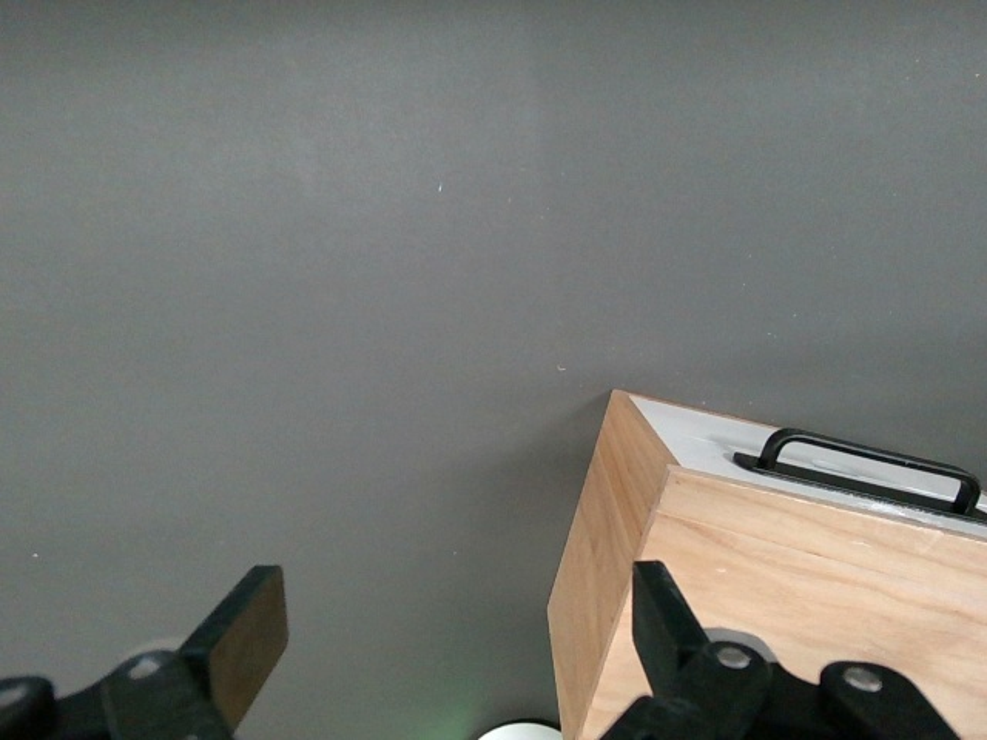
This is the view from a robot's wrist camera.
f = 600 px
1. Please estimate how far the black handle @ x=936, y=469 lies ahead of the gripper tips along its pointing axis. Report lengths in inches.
Approximately 10.7 inches.
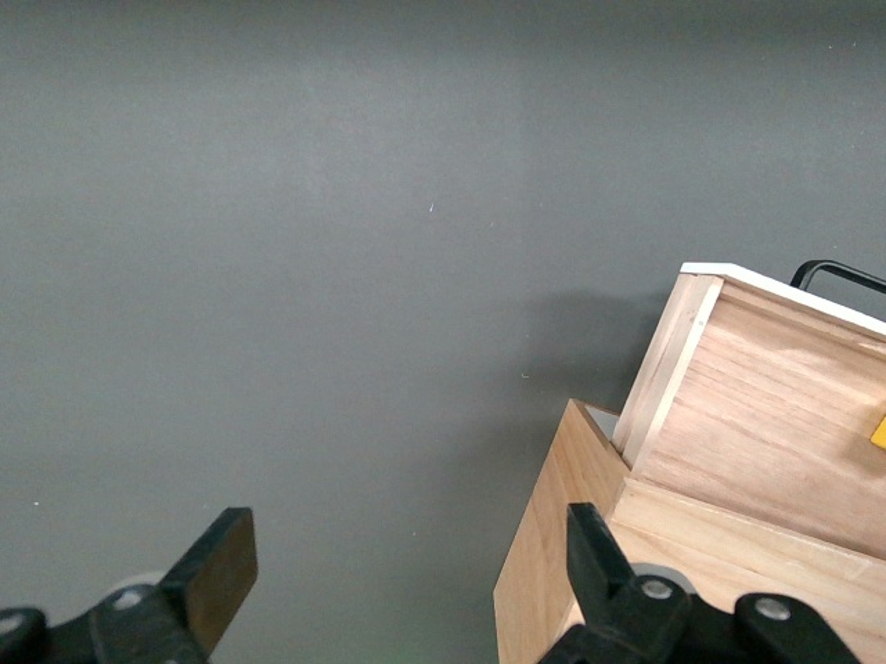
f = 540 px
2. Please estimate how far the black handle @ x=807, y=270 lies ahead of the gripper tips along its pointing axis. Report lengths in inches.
Approximately 10.0 inches.
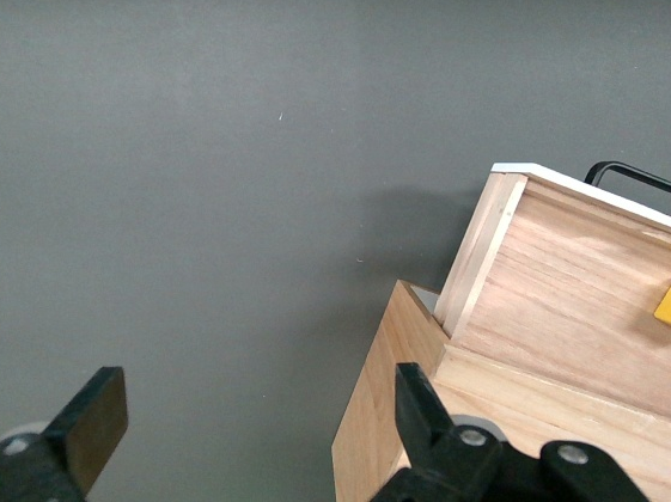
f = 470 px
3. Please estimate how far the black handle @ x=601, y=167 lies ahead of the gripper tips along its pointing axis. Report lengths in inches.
Approximately 10.4 inches.
